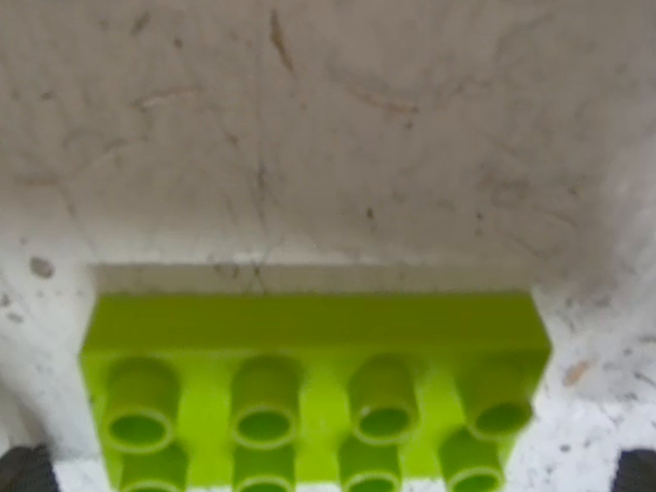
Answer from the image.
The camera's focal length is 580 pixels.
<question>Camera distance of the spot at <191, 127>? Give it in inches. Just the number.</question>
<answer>2.6</answer>
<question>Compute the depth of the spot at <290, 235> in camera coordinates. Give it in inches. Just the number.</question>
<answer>3.1</answer>
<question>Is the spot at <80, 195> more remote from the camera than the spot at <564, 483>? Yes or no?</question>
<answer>no</answer>
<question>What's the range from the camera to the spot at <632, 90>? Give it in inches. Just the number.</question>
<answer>2.6</answer>
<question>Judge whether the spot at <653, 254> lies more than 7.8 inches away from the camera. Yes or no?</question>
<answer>no</answer>
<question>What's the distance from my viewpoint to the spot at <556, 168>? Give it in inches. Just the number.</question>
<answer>2.9</answer>
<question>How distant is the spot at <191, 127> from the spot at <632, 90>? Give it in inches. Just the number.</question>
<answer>2.1</answer>
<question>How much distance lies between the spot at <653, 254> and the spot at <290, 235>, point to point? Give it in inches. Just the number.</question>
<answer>2.1</answer>
